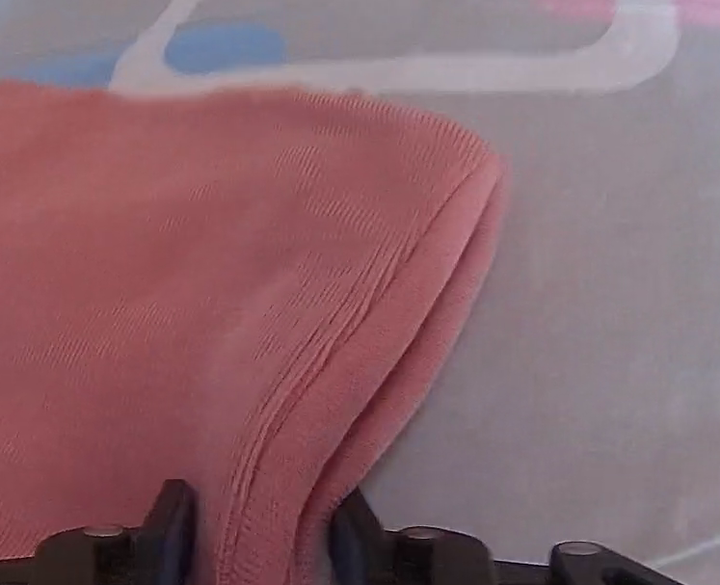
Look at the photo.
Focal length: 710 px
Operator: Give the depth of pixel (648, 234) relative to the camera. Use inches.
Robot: 7.4 in
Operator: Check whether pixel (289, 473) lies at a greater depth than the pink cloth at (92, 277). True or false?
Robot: False
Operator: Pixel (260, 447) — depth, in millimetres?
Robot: 118 mm
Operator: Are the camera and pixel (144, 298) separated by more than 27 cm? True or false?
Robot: False
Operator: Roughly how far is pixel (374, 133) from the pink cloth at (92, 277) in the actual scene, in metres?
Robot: 0.075 m
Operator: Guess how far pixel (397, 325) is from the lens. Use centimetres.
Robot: 13.7 cm
